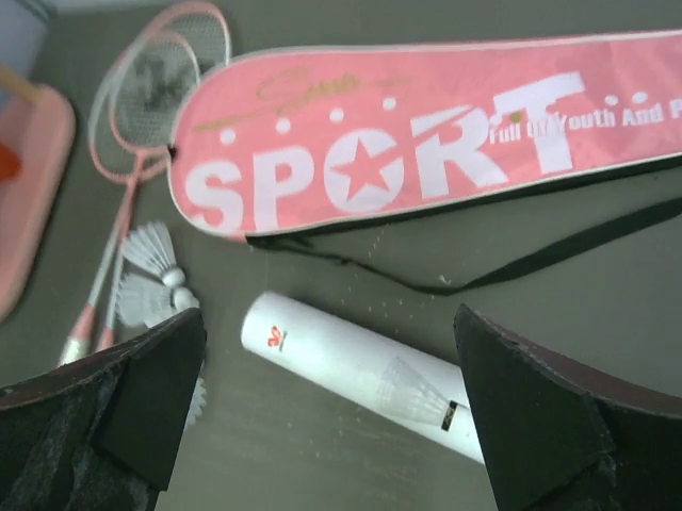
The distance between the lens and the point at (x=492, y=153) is 16.7 in.
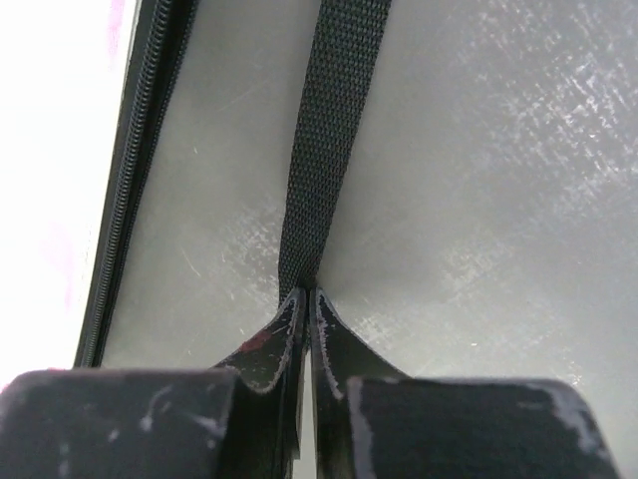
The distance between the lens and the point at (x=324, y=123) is 4.8 in.
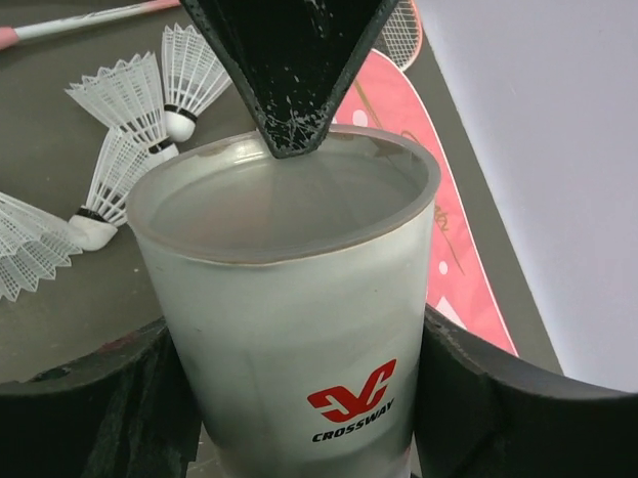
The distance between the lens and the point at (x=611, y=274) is 22.3 in.
